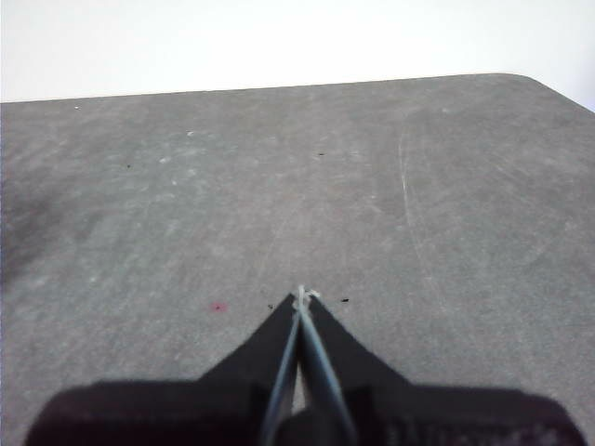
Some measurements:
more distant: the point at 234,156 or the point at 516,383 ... point at 234,156
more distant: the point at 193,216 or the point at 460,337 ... point at 193,216
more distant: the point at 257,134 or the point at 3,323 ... point at 257,134
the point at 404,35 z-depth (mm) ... 686
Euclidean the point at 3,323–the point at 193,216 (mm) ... 165
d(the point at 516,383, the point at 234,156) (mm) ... 371
